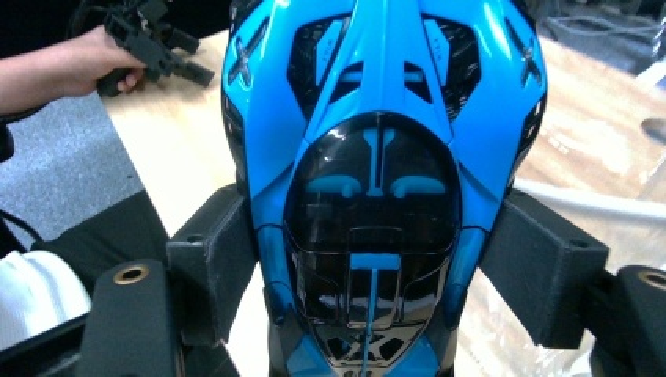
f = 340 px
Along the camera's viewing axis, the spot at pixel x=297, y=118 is 7.1 cm out.
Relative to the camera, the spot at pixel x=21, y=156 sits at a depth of 123.3 cm.
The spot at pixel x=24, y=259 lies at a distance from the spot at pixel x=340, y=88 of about 40.2 cm.
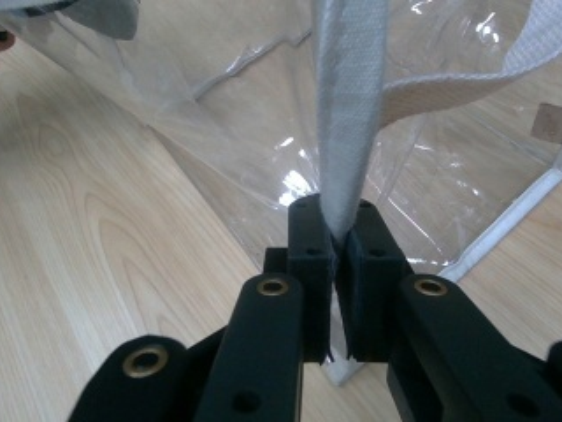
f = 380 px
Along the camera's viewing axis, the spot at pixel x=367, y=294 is 7.9 cm out.
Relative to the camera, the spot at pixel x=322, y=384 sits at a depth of 20.3 cm.
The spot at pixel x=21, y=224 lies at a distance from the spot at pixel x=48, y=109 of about 11.8 cm.
